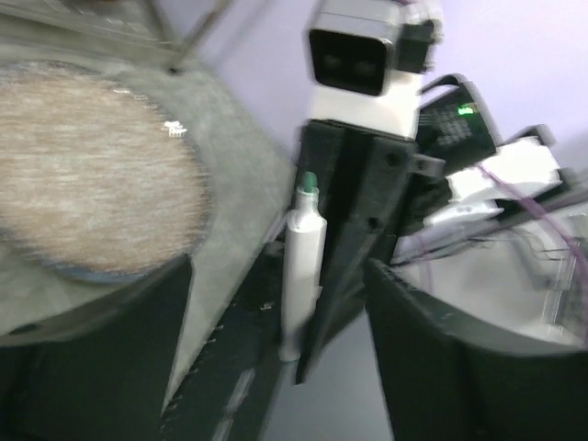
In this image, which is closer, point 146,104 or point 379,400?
point 146,104

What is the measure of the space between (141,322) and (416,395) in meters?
0.075

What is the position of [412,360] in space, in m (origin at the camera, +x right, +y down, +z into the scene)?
(0.030, 0.034, 0.090)

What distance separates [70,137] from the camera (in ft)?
1.286

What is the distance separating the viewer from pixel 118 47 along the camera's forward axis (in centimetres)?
49.2

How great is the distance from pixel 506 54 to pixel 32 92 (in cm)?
67.4

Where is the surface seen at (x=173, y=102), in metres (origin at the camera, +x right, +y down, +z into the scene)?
(-0.184, -0.185, 0.550)

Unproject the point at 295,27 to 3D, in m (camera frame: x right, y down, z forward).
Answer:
(0.005, -0.348, 0.635)

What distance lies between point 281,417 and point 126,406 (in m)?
0.406

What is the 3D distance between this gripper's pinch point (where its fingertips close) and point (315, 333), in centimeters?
3.7

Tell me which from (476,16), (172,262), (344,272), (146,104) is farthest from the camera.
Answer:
(476,16)

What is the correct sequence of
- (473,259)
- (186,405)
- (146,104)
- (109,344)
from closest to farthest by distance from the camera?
(109,344) → (186,405) → (146,104) → (473,259)

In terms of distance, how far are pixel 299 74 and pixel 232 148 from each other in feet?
0.675

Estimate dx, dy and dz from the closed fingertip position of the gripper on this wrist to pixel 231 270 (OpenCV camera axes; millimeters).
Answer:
(-77, 48, 345)

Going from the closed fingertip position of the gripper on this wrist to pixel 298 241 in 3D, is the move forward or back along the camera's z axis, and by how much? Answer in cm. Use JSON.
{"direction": "back", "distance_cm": 2.2}

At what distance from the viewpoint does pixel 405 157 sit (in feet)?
0.575

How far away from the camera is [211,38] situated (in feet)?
2.247

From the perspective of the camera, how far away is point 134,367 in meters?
0.096

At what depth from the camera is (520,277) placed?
0.872m

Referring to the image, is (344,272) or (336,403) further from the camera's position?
(336,403)

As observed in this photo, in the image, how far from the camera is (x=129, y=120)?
1.505 ft

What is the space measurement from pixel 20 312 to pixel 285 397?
1.023 feet

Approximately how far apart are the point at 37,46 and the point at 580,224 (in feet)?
2.582

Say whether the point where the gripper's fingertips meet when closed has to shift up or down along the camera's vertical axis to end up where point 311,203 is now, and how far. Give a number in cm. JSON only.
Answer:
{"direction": "up", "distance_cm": 2.4}

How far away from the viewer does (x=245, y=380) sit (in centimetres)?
43.0

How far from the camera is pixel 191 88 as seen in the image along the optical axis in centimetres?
59.7

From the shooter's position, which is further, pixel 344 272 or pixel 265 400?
pixel 265 400
